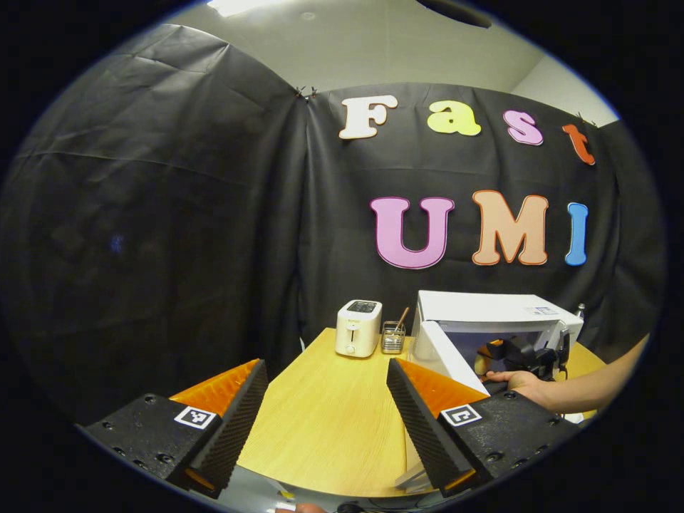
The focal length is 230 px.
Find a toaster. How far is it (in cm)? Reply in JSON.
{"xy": [358, 327], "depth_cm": 60.7}
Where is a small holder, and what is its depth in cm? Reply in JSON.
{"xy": [393, 340], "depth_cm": 66.0}
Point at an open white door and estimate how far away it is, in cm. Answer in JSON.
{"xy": [447, 360], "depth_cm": 23.5}
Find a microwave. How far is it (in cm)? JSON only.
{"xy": [484, 313], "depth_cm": 37.7}
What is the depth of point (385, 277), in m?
0.832
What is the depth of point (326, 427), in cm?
33.3
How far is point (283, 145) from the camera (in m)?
0.771
